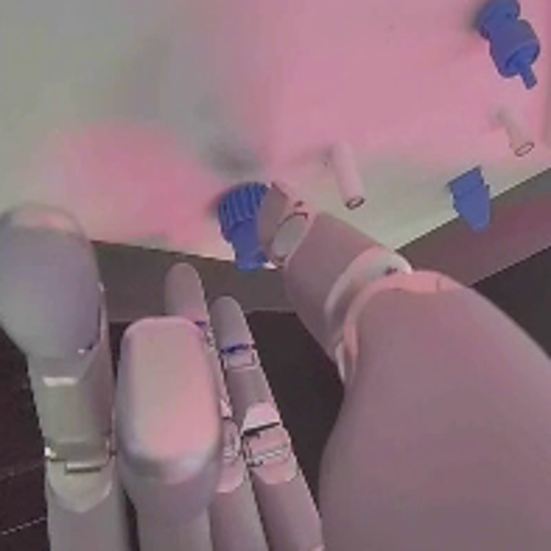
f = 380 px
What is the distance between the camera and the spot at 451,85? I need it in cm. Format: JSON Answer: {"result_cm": 11.7}
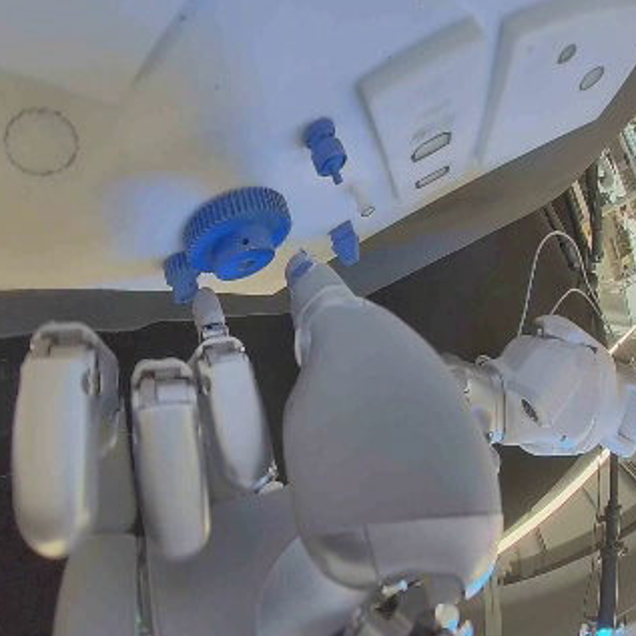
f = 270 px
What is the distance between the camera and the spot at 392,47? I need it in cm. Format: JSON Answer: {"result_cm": 7.6}
